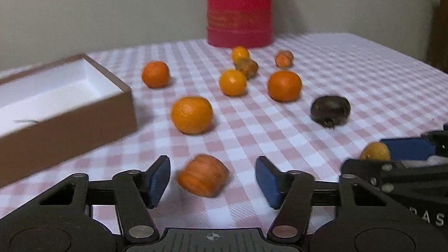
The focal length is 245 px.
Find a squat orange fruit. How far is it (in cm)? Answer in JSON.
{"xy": [202, 180], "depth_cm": 15.0}
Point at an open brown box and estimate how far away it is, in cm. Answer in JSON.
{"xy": [33, 105], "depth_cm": 28.7}
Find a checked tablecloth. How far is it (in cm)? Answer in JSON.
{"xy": [361, 79], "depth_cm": 34.4}
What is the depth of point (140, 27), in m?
0.574
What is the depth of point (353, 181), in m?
0.086
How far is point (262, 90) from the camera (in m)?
0.315
